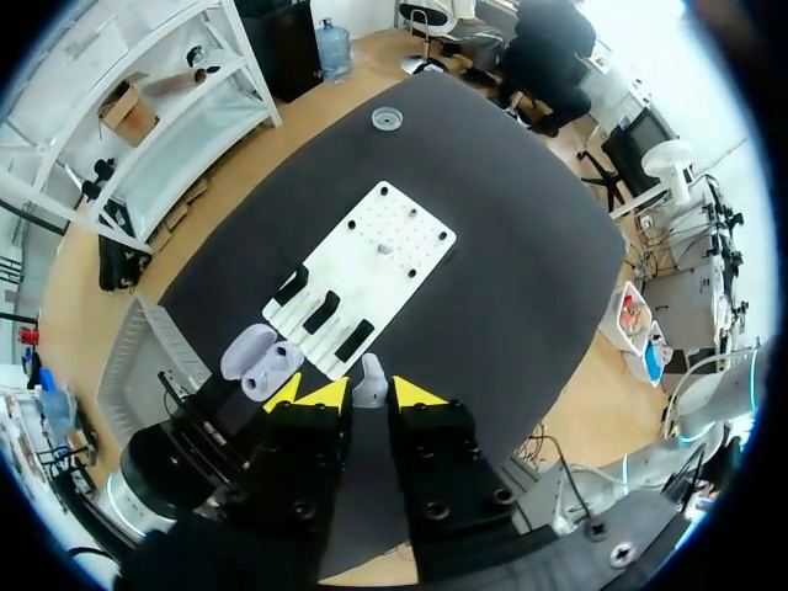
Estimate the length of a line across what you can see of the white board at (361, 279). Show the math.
Real span ≈ 15.7 cm
Edges: (321, 244), (398, 311)
Span in pixels = √((398 - 321)² + (311 - 244)²) = 102 px
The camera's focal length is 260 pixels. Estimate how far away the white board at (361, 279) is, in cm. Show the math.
Depth = focal length × real span / span in pixels = 260 × 15.7 / 102 = 40.0 cm
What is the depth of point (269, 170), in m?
1.221
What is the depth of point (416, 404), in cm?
8.9
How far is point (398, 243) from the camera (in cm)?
39.9
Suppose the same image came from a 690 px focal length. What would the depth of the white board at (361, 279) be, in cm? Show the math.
Depth = focal length × real span / span in pixels = 690 × 15.7 / 102 = 106.2 cm
